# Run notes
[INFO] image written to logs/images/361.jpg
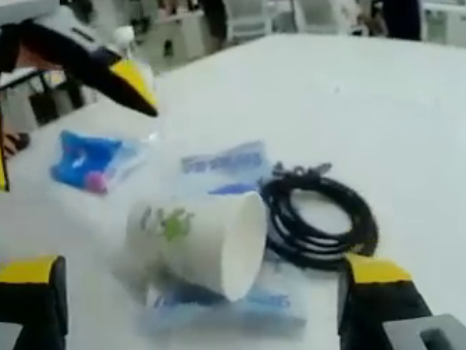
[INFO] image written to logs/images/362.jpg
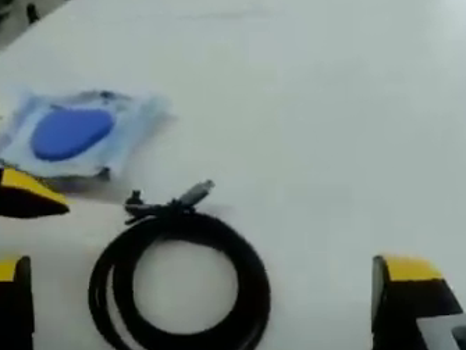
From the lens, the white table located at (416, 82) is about 0.249 metres away.
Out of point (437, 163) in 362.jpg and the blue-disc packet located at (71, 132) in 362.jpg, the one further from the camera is the blue-disc packet located at (71, 132) in 362.jpg.
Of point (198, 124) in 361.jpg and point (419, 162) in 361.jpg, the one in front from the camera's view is point (419, 162) in 361.jpg.
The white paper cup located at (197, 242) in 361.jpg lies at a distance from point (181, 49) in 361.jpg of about 5.008 metres.
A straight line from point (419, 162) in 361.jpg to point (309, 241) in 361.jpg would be 0.187 metres long.
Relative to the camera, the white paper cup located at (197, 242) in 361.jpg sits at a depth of 0.165 metres.
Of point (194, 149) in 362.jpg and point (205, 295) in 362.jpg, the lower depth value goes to point (205, 295) in 362.jpg.
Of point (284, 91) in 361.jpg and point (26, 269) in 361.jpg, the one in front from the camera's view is point (26, 269) in 361.jpg.
